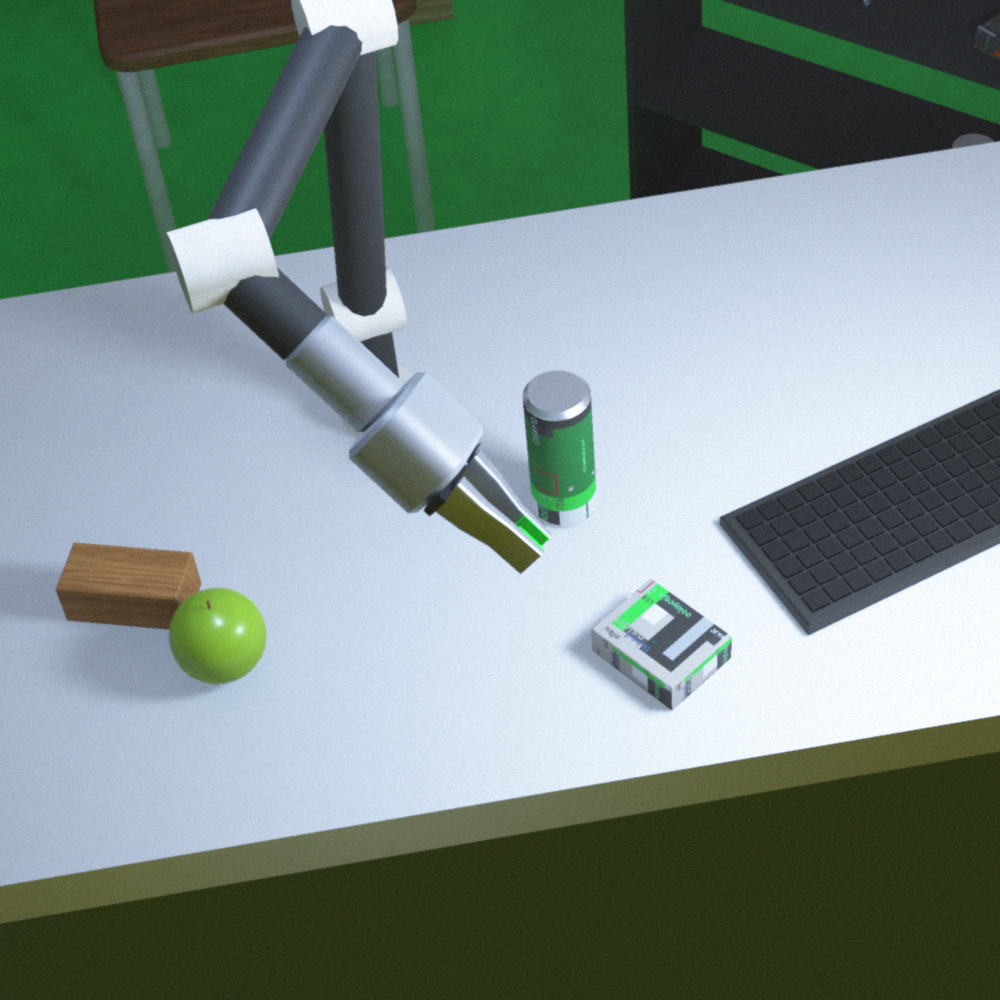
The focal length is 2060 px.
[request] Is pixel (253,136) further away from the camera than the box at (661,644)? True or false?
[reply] False
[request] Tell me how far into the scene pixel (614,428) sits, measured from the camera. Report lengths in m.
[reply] Depth: 1.74 metres.
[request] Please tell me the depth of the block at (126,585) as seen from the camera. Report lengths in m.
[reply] Around 1.61 metres.
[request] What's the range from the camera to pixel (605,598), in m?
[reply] It's roughly 1.62 metres from the lens.
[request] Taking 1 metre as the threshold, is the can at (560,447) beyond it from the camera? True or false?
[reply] True
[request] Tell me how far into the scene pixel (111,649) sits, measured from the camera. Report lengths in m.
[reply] Around 1.62 metres.
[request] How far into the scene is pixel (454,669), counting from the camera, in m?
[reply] I'd estimate 1.59 metres.
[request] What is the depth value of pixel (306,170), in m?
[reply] Somewhere near 3.31 metres.
